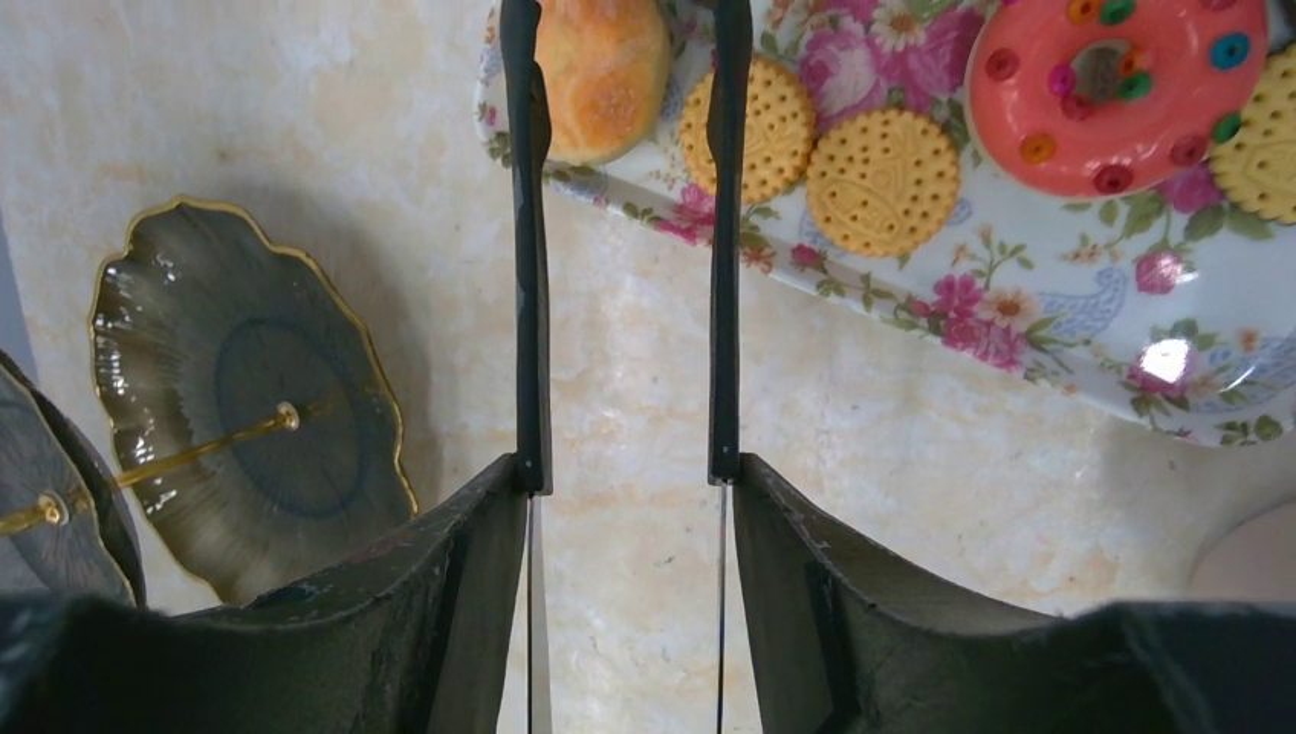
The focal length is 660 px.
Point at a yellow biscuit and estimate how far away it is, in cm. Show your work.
Location: (884, 161)
Opposite edges: (807, 182), (959, 182)
Size in the image = 959 - 807 = 152 px
True size: about 4.7 cm
Depth = focal length * true size / size in the image = 660 * 4.7 / 152 = 20.4 cm
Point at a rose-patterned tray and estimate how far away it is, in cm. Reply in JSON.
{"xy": [1122, 297], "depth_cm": 20.5}
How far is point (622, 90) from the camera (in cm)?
22.0
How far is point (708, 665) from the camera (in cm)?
31.0
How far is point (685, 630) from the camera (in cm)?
31.0
